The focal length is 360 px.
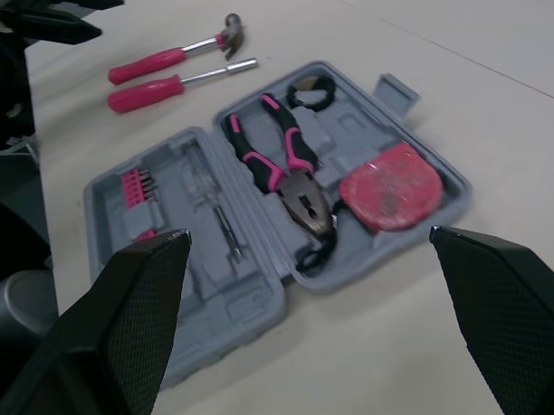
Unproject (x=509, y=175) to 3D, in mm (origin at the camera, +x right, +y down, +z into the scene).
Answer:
(145, -20, 221)

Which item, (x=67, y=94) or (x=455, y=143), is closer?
(x=455, y=143)

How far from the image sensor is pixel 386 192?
226 millimetres

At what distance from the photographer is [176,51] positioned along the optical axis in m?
0.432

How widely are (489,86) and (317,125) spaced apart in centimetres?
13.5

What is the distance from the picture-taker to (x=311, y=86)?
1.064ft

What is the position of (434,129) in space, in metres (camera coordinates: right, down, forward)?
(0.116, -0.057, 0.261)

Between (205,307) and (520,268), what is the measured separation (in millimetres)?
185

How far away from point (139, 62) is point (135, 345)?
45.1 cm

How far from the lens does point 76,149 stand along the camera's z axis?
387mm

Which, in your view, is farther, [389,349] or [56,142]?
[56,142]

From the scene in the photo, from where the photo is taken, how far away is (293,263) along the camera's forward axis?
0.715ft

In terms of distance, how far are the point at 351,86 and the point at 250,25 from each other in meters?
0.219

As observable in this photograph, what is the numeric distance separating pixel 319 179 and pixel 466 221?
98mm

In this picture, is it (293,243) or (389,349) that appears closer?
(389,349)

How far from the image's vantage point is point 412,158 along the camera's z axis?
23.4cm

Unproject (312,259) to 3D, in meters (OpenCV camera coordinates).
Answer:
(0.022, 0.032, 0.221)

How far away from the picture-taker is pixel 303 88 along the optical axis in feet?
1.066

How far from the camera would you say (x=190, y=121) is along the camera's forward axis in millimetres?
358

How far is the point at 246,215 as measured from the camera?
0.813 feet

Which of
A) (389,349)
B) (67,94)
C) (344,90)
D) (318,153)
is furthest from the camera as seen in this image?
(67,94)

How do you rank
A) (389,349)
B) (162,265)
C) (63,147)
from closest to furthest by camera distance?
(162,265)
(389,349)
(63,147)

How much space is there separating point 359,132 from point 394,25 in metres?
0.165
